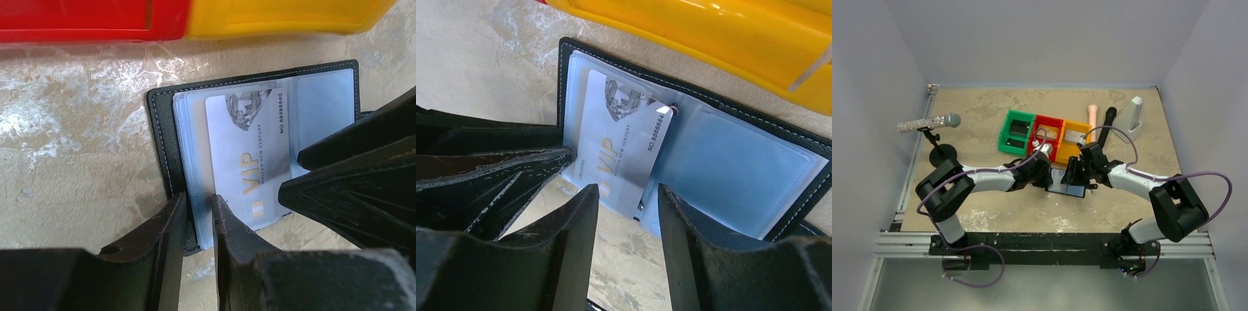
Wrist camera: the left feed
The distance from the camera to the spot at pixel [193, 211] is 15.0 cm.
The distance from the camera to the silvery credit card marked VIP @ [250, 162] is 15.7 cm.
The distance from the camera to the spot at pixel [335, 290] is 3.0 cm.
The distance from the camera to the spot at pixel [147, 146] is 14.0 cm.
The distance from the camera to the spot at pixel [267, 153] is 16.2 cm.
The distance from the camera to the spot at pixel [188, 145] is 14.2 cm.
